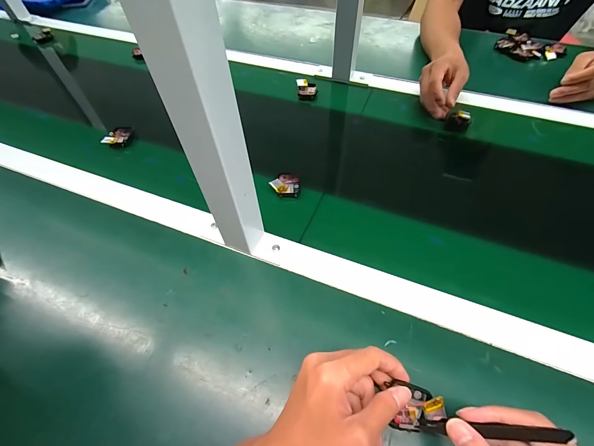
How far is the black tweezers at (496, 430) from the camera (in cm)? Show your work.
Edge pixels: (420, 424), (574, 438)
Actual size parallel to the image plane ≈ 12.1 cm
Apparent size = √((574 - 420)² + (438 - 424)²) = 155 px
Focal length ≈ 300 px
Distance = focal length · actual size / apparent size = 300 · 12.1 / 155 = 23.4 cm
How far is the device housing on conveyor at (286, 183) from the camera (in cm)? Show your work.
Edge pixels: (268, 184), (300, 184)
Actual size parallel to the image plane ≈ 4.7 cm
Apparent size = 300 - 268 = 32 px
Distance = focal length · actual size / apparent size = 300 · 4.7 / 32 = 44.1 cm
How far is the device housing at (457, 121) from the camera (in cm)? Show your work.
Edge pixels: (444, 121), (470, 121)
Actual size parallel to the image plane ≈ 4.6 cm
Apparent size = 470 - 444 = 26 px
Distance = focal length · actual size / apparent size = 300 · 4.6 / 26 = 53.1 cm
